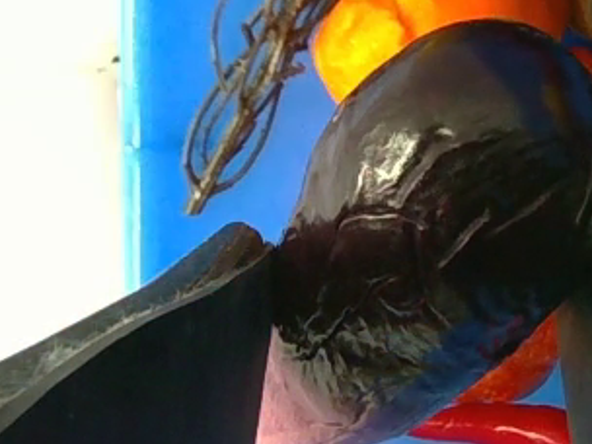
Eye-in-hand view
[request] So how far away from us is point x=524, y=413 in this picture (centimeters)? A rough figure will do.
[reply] Its depth is about 24 centimeters.
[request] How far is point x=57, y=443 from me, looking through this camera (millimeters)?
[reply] Depth: 69 millimeters.
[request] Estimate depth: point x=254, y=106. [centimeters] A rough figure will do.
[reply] The depth is 24 centimeters.
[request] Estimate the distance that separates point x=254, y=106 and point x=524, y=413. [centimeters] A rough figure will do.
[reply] I'd say 12 centimeters.
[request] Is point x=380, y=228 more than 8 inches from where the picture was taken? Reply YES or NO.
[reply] NO
